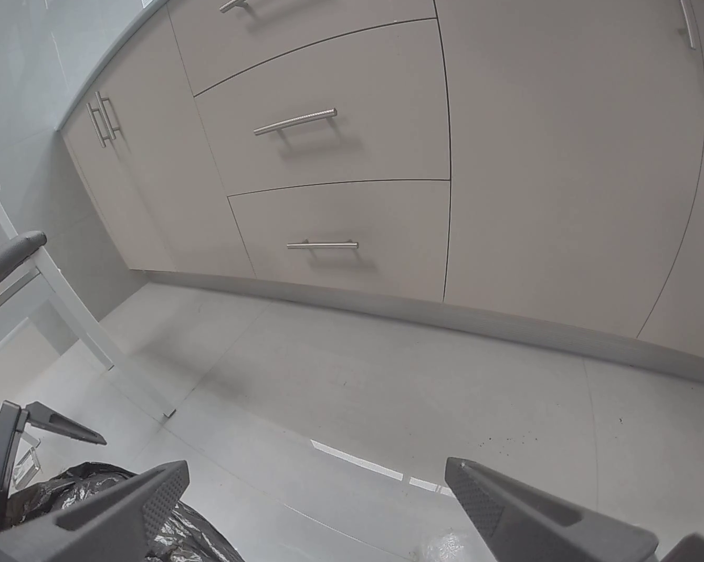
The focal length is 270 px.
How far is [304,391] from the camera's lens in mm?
492

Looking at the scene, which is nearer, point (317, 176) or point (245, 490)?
point (245, 490)

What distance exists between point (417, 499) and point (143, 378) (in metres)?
0.52

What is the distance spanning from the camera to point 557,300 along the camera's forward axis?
0.40 meters

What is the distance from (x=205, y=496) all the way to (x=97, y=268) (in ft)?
3.40

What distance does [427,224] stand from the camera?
438 mm

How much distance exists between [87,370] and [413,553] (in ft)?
3.33

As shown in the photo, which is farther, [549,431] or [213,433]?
[213,433]

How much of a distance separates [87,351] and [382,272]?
105.2 cm

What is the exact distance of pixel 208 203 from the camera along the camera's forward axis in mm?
587

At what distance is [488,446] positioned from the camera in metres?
0.36

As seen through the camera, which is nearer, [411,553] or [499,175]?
[411,553]

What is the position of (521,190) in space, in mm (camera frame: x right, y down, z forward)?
(236, -130, 352)

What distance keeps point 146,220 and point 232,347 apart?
523 millimetres

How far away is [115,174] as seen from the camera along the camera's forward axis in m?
0.64

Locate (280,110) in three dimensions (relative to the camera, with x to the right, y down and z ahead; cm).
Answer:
(-10.8, -28.7, 41.3)

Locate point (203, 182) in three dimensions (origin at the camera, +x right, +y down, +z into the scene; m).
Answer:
(-0.326, -0.237, 0.555)

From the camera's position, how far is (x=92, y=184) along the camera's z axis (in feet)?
2.35

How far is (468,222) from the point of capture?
0.41 metres

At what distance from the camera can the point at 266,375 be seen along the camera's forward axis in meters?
0.54

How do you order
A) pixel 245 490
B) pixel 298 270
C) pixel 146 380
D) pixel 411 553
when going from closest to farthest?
pixel 411 553, pixel 245 490, pixel 146 380, pixel 298 270

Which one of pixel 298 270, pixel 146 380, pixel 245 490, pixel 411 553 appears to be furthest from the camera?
pixel 298 270
